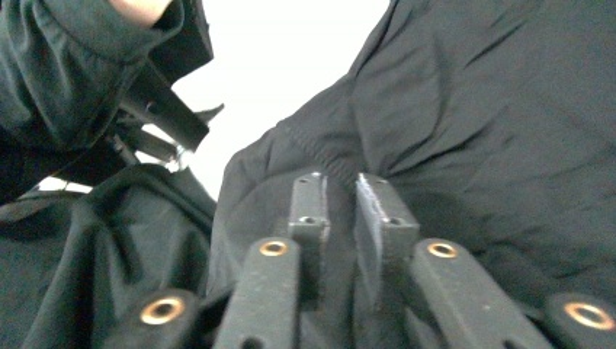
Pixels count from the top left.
I'd like to know which is nearer the camera: the sleeve at [66, 66] or point [259, 157].
Point [259, 157] is closest.
Of point [594, 53] and point [363, 86], which is a longer way from the camera?
That would be point [363, 86].
How far does point [564, 210] lie from the point of view of this shot?
Depth: 10.3 centimeters.
Between point [513, 53] and the sleeve at [66, 66], how far is it?
Straight line: 28.9 centimeters.
So how far away from us is point [121, 69] in this picture?
I'd say 25.4 centimeters.
How far away does point [83, 79] sit from the point where this was shot?
Estimated at 24.9 centimeters.
